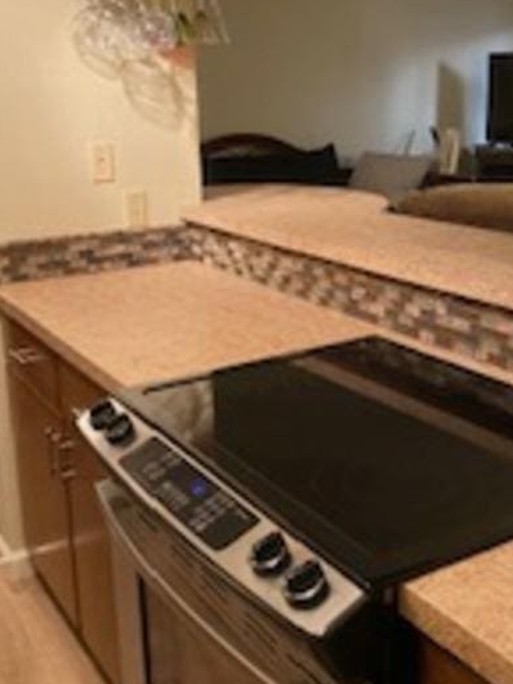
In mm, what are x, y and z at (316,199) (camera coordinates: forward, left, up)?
(2753, -194, 463)

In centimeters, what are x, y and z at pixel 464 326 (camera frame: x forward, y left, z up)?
(160, -39, 3)

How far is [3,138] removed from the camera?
2.29m

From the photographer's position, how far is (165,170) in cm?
255

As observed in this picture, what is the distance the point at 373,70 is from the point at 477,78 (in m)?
1.21

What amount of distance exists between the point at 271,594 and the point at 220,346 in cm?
87

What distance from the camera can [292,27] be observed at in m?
5.78

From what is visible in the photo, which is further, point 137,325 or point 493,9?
point 493,9

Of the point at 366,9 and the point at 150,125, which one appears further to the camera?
the point at 366,9

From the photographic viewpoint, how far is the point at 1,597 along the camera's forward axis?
8.23ft

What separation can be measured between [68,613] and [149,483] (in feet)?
3.67

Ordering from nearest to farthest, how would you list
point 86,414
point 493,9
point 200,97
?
point 86,414, point 200,97, point 493,9

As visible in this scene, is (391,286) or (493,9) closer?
(391,286)

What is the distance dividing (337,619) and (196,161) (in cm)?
193

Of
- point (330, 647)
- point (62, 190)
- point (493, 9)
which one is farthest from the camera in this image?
point (493, 9)

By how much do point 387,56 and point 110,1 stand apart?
434 cm

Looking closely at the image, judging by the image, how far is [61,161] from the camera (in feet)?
7.82

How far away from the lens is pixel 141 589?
146cm

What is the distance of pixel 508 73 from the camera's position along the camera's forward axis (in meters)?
6.78

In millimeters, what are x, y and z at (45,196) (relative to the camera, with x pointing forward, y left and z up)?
(2389, 585, 405)

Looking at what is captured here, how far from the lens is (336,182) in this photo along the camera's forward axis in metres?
5.82

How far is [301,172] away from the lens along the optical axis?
18.7ft

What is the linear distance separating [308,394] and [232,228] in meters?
0.94
